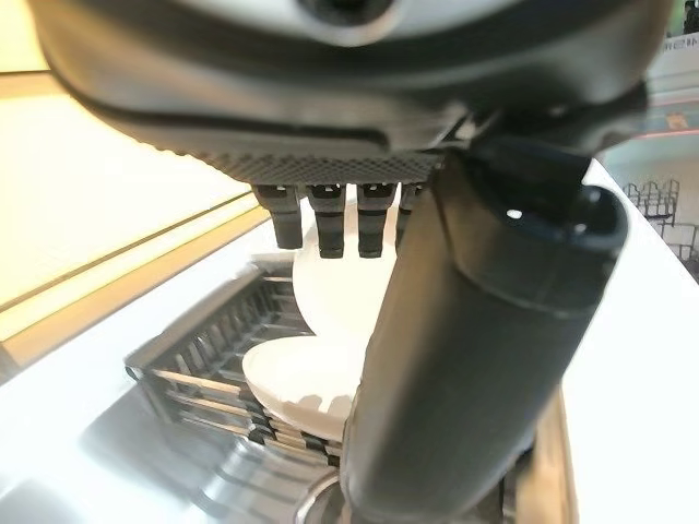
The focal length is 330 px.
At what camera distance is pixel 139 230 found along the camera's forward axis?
0.504 meters

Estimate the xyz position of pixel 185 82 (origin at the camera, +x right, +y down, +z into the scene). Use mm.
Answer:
(-24, -26, 45)

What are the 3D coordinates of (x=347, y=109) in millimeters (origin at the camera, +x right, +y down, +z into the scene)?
(-2, -25, 49)

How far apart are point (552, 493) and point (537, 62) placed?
182 millimetres

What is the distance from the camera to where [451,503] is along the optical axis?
7.2 cm

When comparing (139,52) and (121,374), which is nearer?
(139,52)

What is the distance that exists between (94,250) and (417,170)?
53.0cm

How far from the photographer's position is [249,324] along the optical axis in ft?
1.514

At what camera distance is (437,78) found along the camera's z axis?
0.044 m

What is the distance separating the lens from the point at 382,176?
0.269 ft

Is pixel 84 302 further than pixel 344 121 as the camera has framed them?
Yes

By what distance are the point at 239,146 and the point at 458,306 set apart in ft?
0.155

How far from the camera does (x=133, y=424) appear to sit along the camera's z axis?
341mm

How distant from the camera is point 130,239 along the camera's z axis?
1.615 feet

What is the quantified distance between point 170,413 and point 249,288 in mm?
172

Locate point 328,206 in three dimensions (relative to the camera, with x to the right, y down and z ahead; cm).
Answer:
(-1.5, -3.0, 14.2)

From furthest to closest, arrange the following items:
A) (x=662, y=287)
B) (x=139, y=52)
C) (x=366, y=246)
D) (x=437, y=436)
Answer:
(x=662, y=287)
(x=366, y=246)
(x=437, y=436)
(x=139, y=52)

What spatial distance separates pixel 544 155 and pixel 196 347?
0.414 m

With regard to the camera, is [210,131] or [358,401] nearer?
[210,131]

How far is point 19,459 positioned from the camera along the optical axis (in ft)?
0.861

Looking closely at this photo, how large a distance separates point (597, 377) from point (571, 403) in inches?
0.94

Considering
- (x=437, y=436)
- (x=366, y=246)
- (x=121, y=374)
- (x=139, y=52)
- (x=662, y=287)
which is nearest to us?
(x=139, y=52)

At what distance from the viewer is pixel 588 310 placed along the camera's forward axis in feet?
0.160
